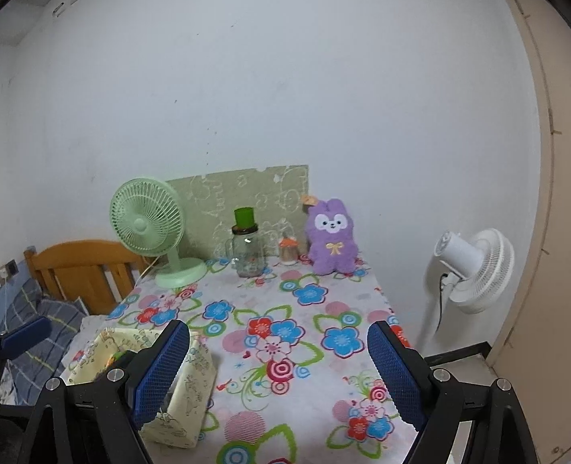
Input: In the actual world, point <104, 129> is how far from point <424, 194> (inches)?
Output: 45.4
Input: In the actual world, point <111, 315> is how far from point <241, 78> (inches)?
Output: 30.5
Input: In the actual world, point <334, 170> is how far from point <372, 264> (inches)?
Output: 13.7
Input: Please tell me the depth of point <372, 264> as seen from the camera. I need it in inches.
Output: 32.3
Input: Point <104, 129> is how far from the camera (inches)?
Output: 26.2
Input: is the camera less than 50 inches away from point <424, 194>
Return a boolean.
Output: True
